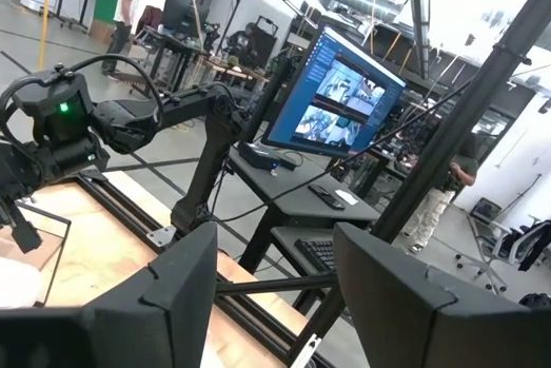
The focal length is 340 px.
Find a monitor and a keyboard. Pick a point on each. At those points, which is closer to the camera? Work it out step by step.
Monitor: at (345, 92), depth ≈ 121.1 cm
Keyboard: at (316, 250), depth ≈ 99.3 cm
Compare the depths: 99.3 < 121.1
Closer to the camera: keyboard
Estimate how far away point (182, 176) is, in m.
3.310
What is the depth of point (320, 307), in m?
0.649
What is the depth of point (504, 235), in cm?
391.5
